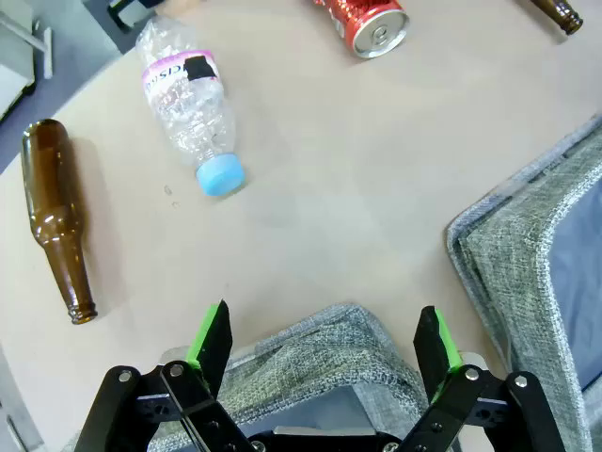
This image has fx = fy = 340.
### Pixel <239, 365> — depth?
A) 491mm
B) 1020mm
C) 2118mm
D) 237mm
D)

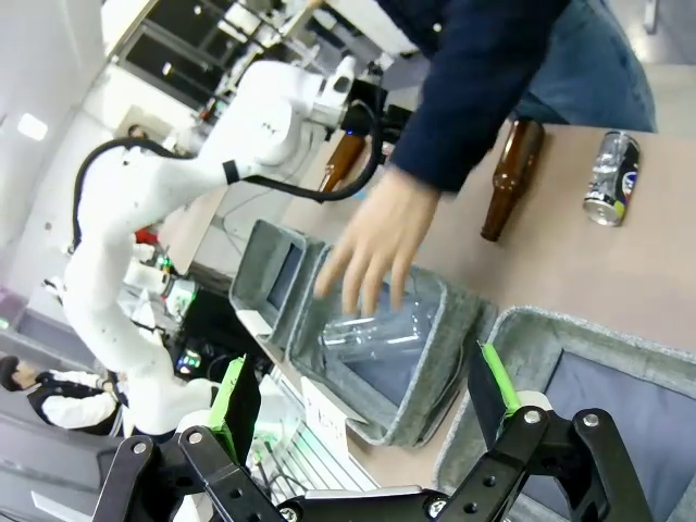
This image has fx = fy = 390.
### The brown bottle near <511, 179> — depth?
A) 888mm
B) 2672mm
C) 512mm
D) 1541mm
C)

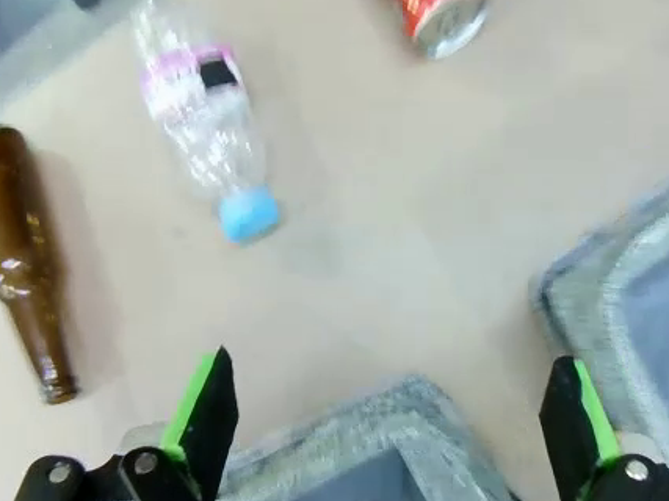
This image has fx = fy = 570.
### Pixel <256, 232> — depth?
A) 822mm
B) 199mm
C) 319mm
D) 512mm
C)

